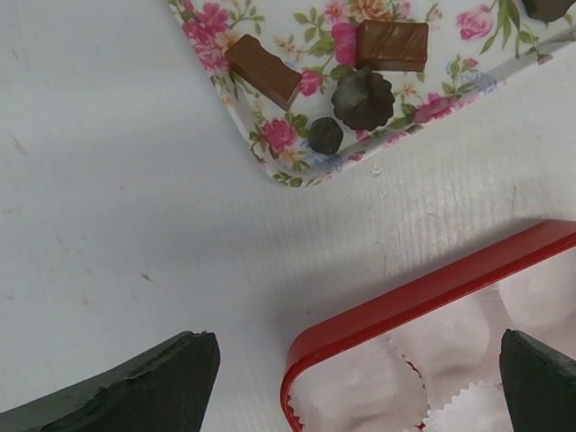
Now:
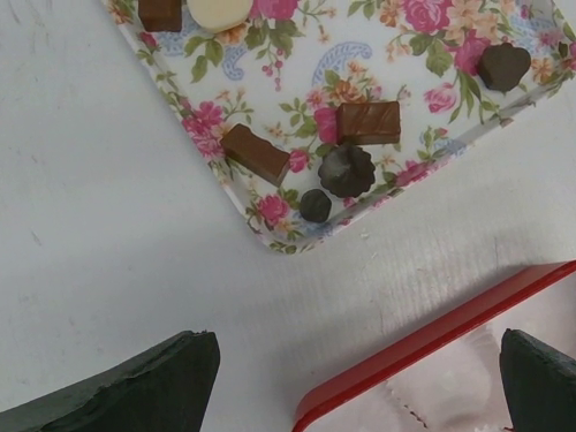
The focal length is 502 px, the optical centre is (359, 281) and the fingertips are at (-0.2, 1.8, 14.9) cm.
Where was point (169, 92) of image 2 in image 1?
out of view
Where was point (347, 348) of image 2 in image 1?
[347, 288]
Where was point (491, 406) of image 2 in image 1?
[487, 360]
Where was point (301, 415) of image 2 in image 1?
[295, 358]
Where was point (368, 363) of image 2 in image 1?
[367, 309]
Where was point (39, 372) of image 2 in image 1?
[26, 289]
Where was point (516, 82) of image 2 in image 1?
[562, 12]
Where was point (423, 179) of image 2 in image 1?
[445, 116]
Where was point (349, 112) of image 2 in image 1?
[372, 31]
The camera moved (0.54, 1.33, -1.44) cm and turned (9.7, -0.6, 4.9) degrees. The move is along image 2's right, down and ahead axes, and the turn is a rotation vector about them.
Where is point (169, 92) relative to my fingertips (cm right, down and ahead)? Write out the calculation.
Match in image 1: out of view, so can't triangulate
Depth ≈ 27.0 cm
Right of the camera ≈ -10.3 cm
Down from the camera ≈ -10.3 cm
Offset = (right, down, depth) - fingertips = (-10.3, -10.3, 27.0) - (-0.2, 1.8, 14.9) = (-10.1, -12.1, 12.1) cm
Would closing now pinch that exact spot? no
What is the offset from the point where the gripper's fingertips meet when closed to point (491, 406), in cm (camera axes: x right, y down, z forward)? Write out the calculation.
Match in image 1: (487, 360)
Lens distortion: small
With the camera's turn undone = (487, 360) rotated by (-9.7, 0.6, -4.9) degrees = (508, 438)
Parallax in y = 438 - 406 = 32 px
Pixels from centre = 438 - 281 = 157 px
Depth = (focal length × move down - pixels from centre × move ahead) / parallax = (502 × 1.33 - 157 × (-1.44)) / 32 = (667.66 - (-226.08)) / 32 = 893.74 / 32 = 27.9 cm
Right of the camera = (x - centre x) × depth / focal length = (491 - 359) × 27.9 / 502 = 7.3 cm
Down from the camera = (y - centre y) × depth / focal length = (406 - 281) × 27.9 / 502 = 6.9 cm
Offset = (right, down, depth) - fingertips = (7.3, 6.9, 27.9) - (-0.2, 1.8, 14.9) = (7.5, 5.1, 13.0) cm
Would closing now pinch that exact spot? no
